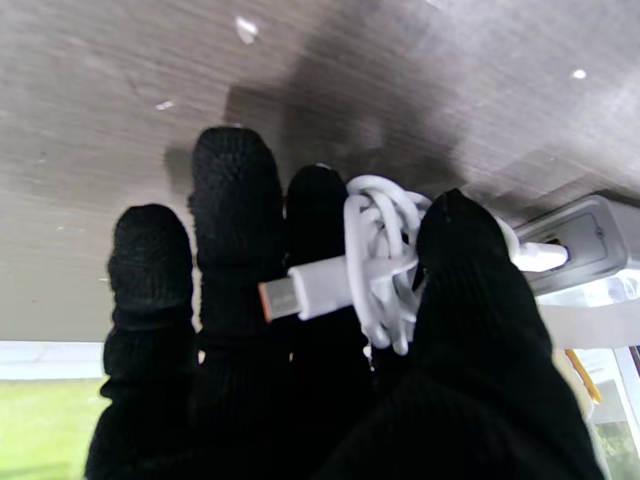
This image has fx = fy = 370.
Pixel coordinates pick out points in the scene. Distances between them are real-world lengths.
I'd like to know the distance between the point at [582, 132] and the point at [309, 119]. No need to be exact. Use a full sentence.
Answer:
The distance of the point at [582, 132] from the point at [309, 119] is about 7cm.
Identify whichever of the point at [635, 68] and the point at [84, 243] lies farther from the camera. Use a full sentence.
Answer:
As for the point at [635, 68] and the point at [84, 243], the farther away is the point at [84, 243].
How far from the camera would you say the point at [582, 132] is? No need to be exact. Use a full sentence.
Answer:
The picture puts the point at [582, 132] at a depth of 9cm.
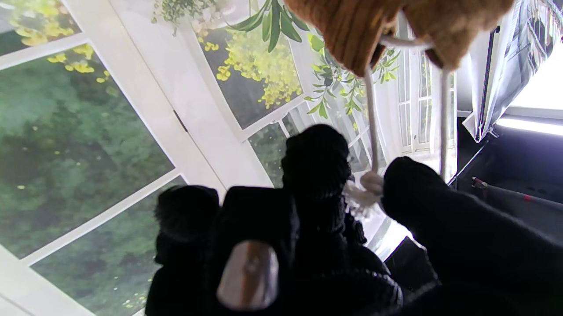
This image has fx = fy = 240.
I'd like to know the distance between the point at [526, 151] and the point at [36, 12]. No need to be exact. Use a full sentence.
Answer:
The distance of the point at [526, 151] from the point at [36, 12] is about 438cm.
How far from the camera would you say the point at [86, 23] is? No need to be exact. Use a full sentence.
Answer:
The picture puts the point at [86, 23] at a depth of 30cm.
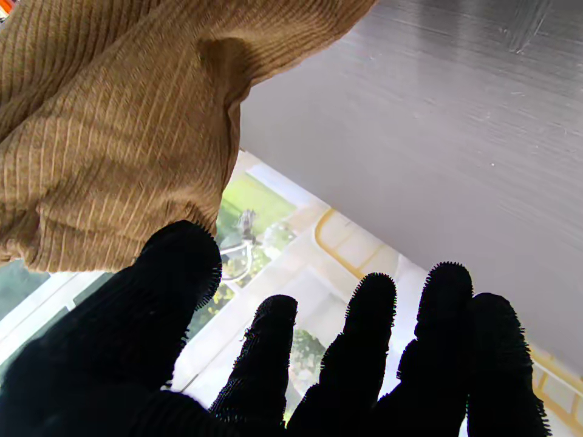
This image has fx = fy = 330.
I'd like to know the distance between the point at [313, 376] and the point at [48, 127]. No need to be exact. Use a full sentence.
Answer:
The distance of the point at [313, 376] from the point at [48, 127] is about 42cm.
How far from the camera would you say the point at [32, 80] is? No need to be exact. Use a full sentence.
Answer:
The picture puts the point at [32, 80] at a depth of 13cm.
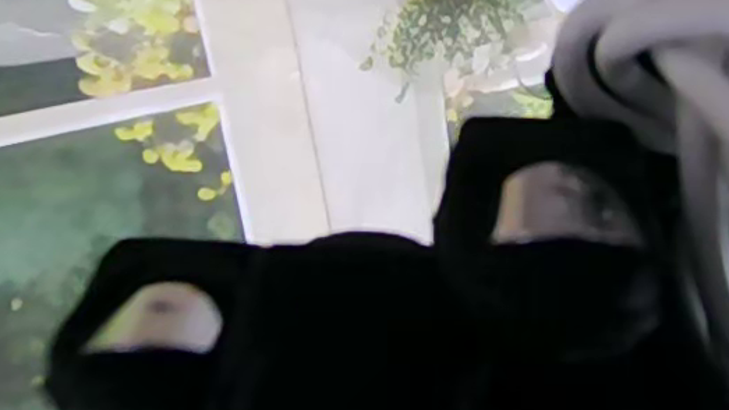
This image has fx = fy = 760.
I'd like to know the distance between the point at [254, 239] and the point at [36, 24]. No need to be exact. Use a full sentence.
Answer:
The distance of the point at [254, 239] from the point at [36, 24] is about 15cm.
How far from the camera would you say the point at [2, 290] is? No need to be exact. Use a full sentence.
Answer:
The picture puts the point at [2, 290] at a depth of 36cm.
